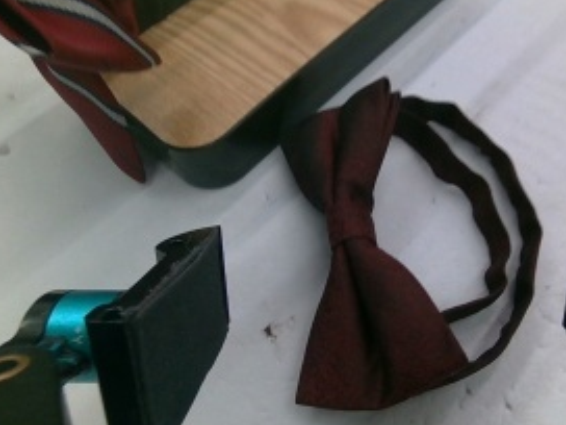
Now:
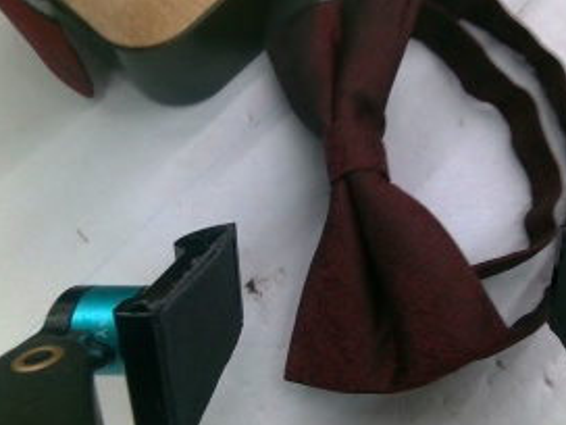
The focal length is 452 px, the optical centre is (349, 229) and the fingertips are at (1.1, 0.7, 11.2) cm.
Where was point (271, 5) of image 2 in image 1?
[285, 113]
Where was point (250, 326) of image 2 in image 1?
[266, 363]
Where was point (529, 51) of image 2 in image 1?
[484, 144]
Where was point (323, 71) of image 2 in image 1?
[325, 164]
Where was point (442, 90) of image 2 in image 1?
[418, 175]
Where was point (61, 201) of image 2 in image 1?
[115, 264]
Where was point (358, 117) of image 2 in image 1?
[352, 198]
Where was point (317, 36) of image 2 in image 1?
[320, 137]
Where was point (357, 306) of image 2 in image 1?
[353, 341]
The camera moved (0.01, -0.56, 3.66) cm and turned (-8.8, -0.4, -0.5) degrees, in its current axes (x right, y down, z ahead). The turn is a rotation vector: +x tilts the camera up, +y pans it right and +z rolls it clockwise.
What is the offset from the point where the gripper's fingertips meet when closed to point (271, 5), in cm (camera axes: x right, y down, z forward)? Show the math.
Same point in image 1: (285, 113)
Lens distortion: small
Corrected for the turn = (285, 113) rotated by (8.8, 0.4, 0.5) degrees = (286, 35)
Parallax in y = 35 - 5 = 30 px
Pixels from centre = 35 - 229 = -194 px
Depth = (focal length · move down - pixels from centre · move ahead) / parallax = (452 · (-0.56) - (-194) · 3.66) / 30 = (-253.12 - (-710.04)) / 30 = 456.92 / 30 = 15.2 cm
Right of the camera = (x - centre x) · depth / focal length = (271 - 349) · 15.2 / 452 = -2.6 cm
Down from the camera = (y - centre y) · depth / focal length = (5 - 229) · 15.2 / 452 = -7.5 cm
Offset = (right, down, depth) - fingertips = (-2.6, -7.5, 15.2) - (1.1, 0.7, 11.2) = (-3.7, -8.2, 4.0) cm
Between the fingers? no
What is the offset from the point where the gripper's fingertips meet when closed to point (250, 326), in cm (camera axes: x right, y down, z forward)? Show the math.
Same point in image 1: (266, 363)
Lens distortion: small
Corrected for the turn = (266, 363) rotated by (8.8, 0.4, 0.5) degrees = (271, 289)
Parallax in y = 289 - 326 = -37 px
Pixels from centre = 289 - 229 = 60 px
Depth = (focal length · move down - pixels from centre · move ahead) / parallax = (452 · (-0.56) - 60 · 3.66) / (-37) = (-253.12 - 219.6) / (-37) = -472.72 / (-37) = 12.8 cm
Right of the camera = (x - centre x) · depth / focal length = (250 - 349) · 12.8 / 452 = -2.8 cm
Down from the camera = (y - centre y) · depth / focal length = (326 - 229) · 12.8 / 452 = 2.7 cm
Offset = (right, down, depth) - fingertips = (-2.8, 2.7, 12.8) - (1.1, 0.7, 11.2) = (-3.9, 2.0, 1.6) cm
Between the fingers? no
